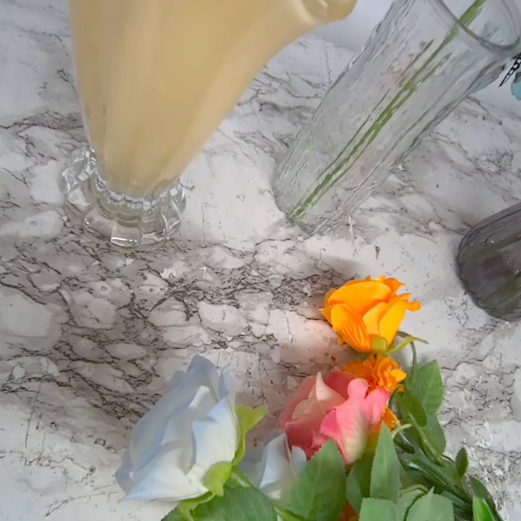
The width of the pale blue-white rose at (186, 436) is 4.0 cm.
Along the camera's viewing axis, the pink rose at (333, 410) is 27.8 cm out.
Along the camera's viewing axis, the pale blue-white rose at (186, 436) is 20.6 cm out.
Straight-line distance, the pink rose at (333, 410) to the pale blue-white rose at (186, 436): 10.7 cm.
